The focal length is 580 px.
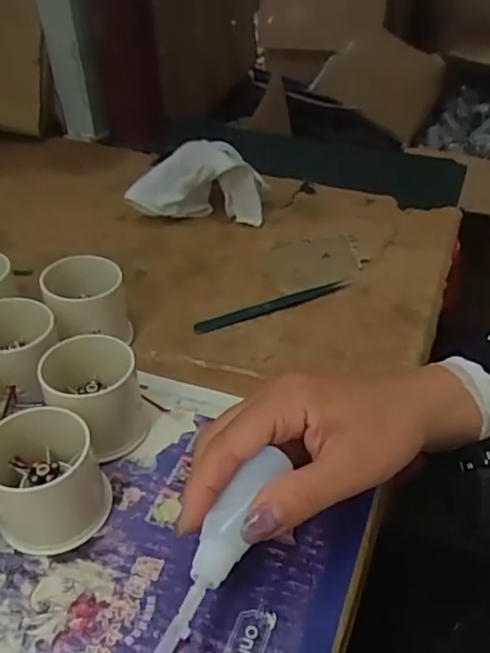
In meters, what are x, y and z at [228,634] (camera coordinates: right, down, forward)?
(-0.007, 0.137, 0.251)

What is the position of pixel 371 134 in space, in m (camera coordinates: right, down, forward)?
(0.265, -0.401, 1.252)

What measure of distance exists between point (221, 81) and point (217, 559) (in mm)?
1093

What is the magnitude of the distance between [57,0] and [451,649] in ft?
2.086

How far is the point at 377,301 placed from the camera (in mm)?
436

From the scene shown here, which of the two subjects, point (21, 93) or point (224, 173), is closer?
point (224, 173)

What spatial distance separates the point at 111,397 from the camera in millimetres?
305

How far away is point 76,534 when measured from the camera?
0.942ft

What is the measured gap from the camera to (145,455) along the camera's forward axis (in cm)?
32.6

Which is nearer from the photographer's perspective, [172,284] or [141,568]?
[141,568]

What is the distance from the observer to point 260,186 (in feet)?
1.738

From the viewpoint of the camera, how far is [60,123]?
668mm

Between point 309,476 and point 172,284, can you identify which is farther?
point 172,284

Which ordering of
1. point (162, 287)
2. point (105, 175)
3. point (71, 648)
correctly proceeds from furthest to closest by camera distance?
point (105, 175) → point (162, 287) → point (71, 648)

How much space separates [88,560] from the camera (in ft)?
0.911

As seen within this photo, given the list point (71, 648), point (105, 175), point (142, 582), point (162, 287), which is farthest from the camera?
point (105, 175)

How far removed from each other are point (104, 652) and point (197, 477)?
8.4cm

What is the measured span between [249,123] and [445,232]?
0.582 m

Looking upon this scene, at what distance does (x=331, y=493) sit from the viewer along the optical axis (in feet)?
0.801

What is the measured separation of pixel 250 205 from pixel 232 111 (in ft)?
1.716

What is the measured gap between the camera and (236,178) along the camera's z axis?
50.1 centimetres

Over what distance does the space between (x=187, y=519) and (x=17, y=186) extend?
1.440 ft

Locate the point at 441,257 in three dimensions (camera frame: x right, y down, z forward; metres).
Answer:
(0.164, -0.057, 0.488)
